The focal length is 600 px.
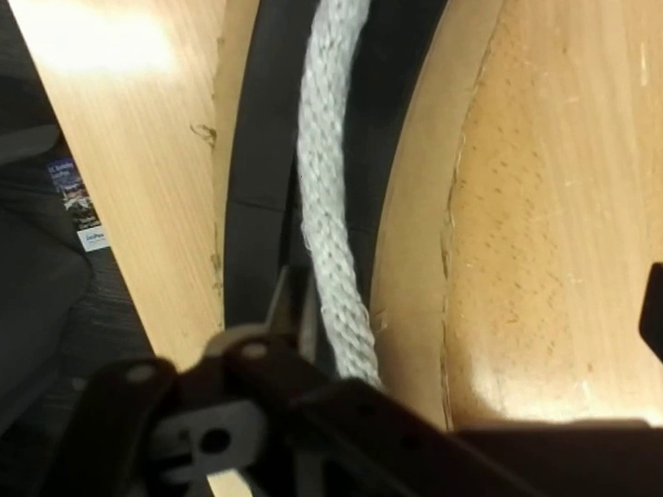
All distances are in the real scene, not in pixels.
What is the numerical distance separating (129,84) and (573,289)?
0.266m

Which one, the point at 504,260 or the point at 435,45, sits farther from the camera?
the point at 504,260

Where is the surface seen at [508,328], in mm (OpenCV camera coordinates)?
(98, 44, 322)

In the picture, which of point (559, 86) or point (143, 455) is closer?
point (143, 455)

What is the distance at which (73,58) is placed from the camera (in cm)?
34.4

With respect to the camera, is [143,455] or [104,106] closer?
[143,455]

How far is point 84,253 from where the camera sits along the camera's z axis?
1374 mm

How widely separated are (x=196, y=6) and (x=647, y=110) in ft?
0.763

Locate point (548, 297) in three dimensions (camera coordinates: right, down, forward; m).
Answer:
(0.118, 0.026, 0.314)

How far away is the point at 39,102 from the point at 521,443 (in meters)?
1.333

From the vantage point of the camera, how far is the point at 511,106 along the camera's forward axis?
295 mm

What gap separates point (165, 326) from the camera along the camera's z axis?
1.234 feet

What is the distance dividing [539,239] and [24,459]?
175.7 centimetres

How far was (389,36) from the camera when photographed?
21.9 centimetres

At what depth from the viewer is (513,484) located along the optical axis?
71 mm

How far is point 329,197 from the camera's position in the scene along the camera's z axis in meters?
0.217

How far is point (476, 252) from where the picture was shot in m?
0.320
